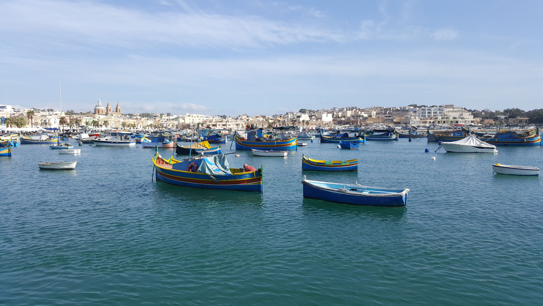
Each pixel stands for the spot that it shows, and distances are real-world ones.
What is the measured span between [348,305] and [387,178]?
25.3 m

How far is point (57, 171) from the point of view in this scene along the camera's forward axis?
39750mm

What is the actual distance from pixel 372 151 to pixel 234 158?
1088 inches

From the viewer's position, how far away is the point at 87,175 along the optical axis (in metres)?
37.0

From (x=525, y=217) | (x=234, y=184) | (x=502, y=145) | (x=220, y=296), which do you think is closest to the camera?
(x=220, y=296)

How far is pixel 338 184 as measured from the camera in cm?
2566

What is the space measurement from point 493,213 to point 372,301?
14460mm

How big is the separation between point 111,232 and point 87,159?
134ft

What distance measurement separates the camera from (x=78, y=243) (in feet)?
53.7

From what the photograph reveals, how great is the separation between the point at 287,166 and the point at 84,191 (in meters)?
24.1

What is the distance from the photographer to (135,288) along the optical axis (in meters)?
12.2

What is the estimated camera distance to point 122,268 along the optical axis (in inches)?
541

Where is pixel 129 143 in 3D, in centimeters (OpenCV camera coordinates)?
(-3188, -208, 7831)

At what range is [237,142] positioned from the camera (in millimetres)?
73375

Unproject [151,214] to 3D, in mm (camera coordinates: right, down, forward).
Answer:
(-7472, 3817, 21734)

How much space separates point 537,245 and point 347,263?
925 centimetres

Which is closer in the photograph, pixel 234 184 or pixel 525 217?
pixel 525 217

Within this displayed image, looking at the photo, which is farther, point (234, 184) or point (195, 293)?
point (234, 184)

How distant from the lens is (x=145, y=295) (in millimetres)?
11789

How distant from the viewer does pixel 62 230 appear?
59.8 feet

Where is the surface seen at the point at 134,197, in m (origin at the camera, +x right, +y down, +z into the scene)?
(-10.42, 3.37, 26.52)

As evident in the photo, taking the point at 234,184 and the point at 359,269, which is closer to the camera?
the point at 359,269

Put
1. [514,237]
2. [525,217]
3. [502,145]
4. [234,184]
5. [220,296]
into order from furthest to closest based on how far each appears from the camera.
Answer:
[502,145] → [234,184] → [525,217] → [514,237] → [220,296]
